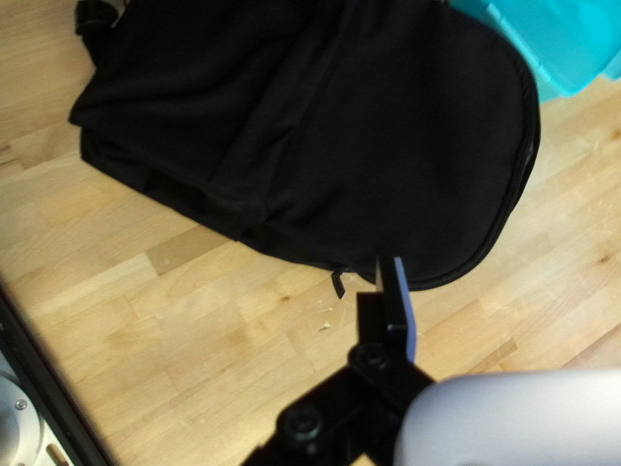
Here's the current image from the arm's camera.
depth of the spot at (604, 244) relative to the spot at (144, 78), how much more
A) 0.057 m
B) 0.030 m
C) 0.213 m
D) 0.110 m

C) 0.213 m

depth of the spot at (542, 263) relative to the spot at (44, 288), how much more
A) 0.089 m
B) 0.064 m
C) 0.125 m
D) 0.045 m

C) 0.125 m

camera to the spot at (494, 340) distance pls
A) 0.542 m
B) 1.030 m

A) 0.542 m

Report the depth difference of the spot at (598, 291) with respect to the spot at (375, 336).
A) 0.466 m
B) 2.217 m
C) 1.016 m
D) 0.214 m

A) 0.466 m

